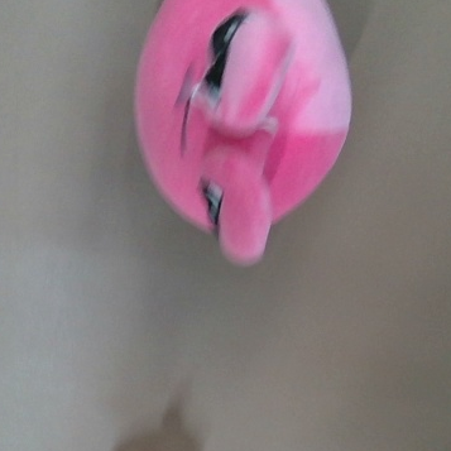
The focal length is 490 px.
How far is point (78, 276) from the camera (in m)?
0.495
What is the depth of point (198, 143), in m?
0.280
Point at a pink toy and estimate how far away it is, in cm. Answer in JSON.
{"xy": [243, 87], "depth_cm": 23.8}
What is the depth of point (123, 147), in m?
0.424
